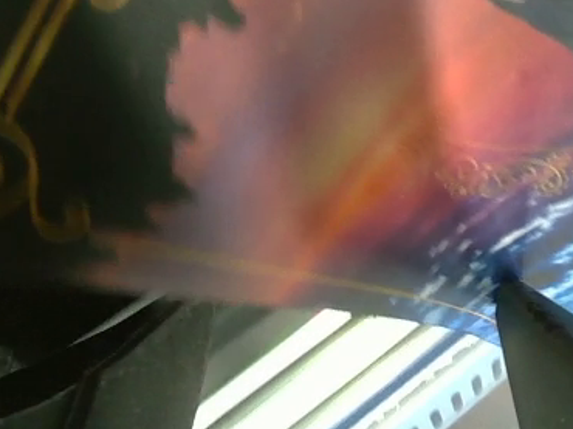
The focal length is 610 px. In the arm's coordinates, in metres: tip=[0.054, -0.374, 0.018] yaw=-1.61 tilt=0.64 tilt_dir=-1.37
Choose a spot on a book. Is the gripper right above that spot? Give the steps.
Book: at (110, 67)
Spot straight below the gripper: (358, 291)
Error right in the image ≈ -0.041 m
Error up in the image ≈ 0.071 m
Image right, in the arm's axes = (cos(yaw), sin(yaw)) = (cos(-1.61), sin(-1.61)) = (-0.039, -0.999)
Image up, in the arm's axes = (-sin(yaw), cos(yaw)) = (0.999, -0.039)
Move = error right * image right + error up * image up = -0.041 * (-0.039, -0.999) + 0.071 * (0.999, -0.039) = (0.073, 0.038) m
Goal = tip + move = (0.054, -0.374) + (0.073, 0.038) = (0.127, -0.336) m
Distance to move = sqrt(0.073^2 + 0.038^2) = 0.082 m
Lined up (within 0.02 m)? 0.082 >= 0.02, so no
